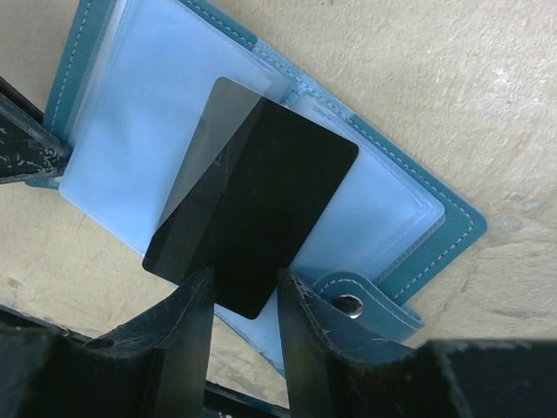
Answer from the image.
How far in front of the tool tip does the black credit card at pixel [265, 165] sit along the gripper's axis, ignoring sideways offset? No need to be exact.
2 cm
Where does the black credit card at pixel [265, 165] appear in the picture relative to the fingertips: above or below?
above
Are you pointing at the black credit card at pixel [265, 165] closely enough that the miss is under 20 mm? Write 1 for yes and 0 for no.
0
